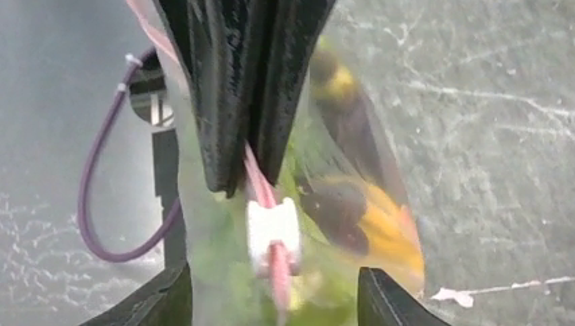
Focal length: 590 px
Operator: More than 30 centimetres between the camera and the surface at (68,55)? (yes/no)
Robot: Yes
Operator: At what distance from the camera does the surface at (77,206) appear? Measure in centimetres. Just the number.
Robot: 54.6
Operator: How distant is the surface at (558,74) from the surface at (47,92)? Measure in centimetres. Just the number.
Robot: 49.4
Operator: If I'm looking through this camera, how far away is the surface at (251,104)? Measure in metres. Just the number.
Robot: 0.131
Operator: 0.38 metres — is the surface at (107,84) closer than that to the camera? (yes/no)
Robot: No
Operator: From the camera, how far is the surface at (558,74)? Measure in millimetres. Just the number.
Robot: 526
